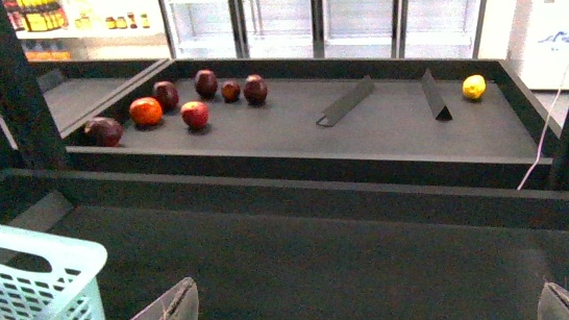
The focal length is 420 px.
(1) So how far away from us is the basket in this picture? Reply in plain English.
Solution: I'd say 15.8 inches.
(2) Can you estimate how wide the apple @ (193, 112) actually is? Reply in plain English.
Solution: 2.7 inches wide.
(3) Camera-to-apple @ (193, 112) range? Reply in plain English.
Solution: About 44.4 inches from the camera.
